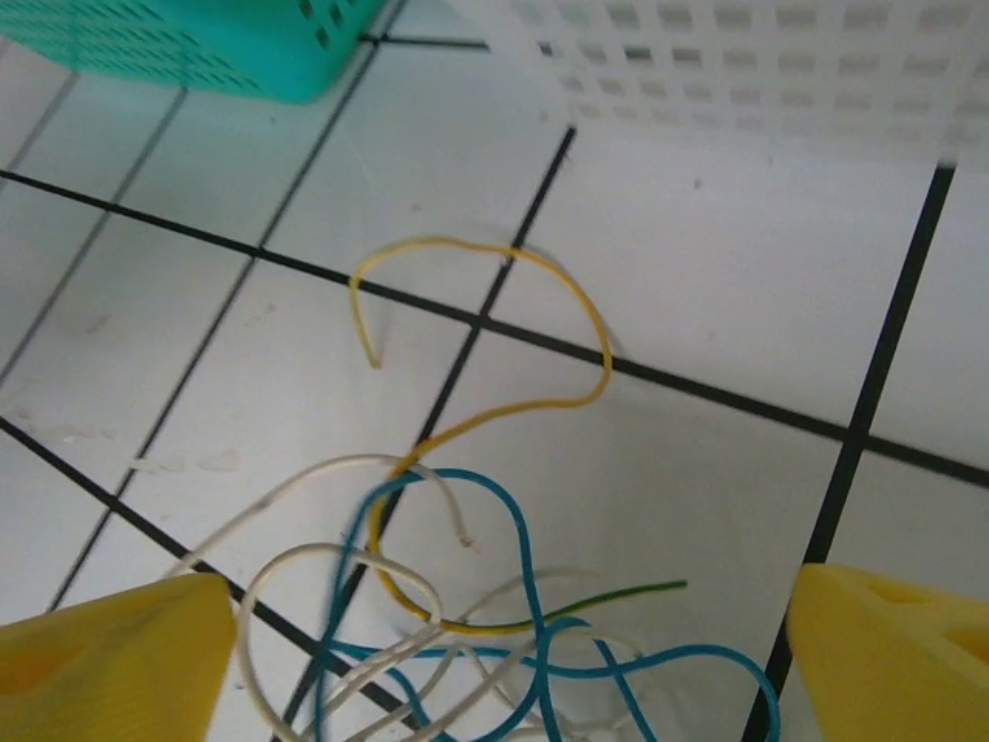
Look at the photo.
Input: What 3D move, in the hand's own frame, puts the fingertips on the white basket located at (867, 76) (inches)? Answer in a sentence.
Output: The move that takes the tool tip to the white basket located at (867, 76), in its own frame, is 2.7 inches right, 2.8 inches up and 2.4 inches forward.
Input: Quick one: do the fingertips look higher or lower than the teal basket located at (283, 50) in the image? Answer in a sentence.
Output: The fingertips are lower in the image.
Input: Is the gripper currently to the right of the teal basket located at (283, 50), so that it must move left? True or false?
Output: True.
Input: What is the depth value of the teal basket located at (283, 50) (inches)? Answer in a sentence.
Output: The teal basket located at (283, 50) is at a depth of 8.4 inches.
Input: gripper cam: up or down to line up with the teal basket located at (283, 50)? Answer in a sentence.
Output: Judging by the wrist camera, the tool tip reaches alignment with the teal basket located at (283, 50) by moving up.
